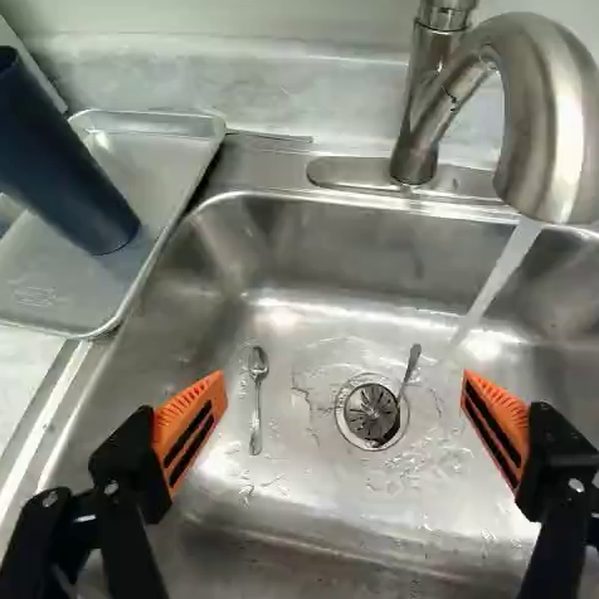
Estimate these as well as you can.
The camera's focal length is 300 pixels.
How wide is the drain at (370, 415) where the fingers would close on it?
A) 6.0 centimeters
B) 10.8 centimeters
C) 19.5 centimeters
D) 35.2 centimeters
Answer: B)
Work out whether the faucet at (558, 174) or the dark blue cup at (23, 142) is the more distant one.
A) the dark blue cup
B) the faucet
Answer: A)
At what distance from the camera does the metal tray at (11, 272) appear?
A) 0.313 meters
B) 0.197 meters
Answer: A)
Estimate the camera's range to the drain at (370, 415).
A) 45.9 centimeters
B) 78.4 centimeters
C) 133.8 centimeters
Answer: A)
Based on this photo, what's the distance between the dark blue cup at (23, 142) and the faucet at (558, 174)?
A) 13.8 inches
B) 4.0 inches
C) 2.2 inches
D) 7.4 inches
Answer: A)
